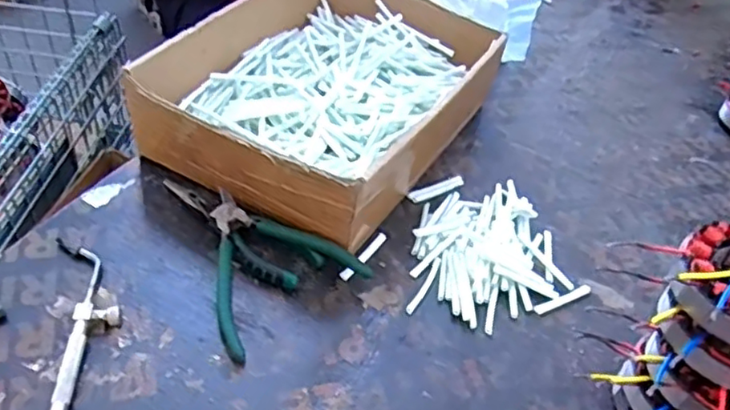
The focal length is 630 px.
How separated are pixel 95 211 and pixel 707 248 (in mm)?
454

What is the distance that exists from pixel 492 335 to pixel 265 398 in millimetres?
182

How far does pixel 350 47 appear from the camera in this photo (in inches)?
27.17

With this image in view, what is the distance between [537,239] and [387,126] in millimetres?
173

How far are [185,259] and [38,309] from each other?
11.4 centimetres

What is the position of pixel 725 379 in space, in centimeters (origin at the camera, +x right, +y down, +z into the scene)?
(20.5, 10.0, 36.3)

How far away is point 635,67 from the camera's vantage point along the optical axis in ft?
2.729

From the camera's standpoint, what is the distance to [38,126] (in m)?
0.930

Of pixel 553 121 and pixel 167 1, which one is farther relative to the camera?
pixel 167 1

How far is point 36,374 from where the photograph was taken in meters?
0.415

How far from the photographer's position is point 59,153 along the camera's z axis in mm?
1000

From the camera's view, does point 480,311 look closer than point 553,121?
Yes

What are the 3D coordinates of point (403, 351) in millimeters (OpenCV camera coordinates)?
(28, 110, 470)

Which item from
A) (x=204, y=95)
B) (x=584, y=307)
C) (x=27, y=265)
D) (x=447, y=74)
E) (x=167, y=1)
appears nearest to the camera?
(x=27, y=265)

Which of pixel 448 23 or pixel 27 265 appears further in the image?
pixel 448 23

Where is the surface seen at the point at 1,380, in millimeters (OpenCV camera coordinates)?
(-245, 118, 407)

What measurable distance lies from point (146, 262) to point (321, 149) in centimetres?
19.0

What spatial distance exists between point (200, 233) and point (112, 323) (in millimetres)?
106

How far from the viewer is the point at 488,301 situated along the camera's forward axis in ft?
1.665

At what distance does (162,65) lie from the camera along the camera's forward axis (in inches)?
21.96

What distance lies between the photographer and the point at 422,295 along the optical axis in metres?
0.510

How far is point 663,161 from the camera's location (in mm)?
694

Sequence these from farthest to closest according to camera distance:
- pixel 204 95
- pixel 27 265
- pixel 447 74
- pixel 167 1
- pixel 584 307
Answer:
1. pixel 167 1
2. pixel 447 74
3. pixel 204 95
4. pixel 584 307
5. pixel 27 265
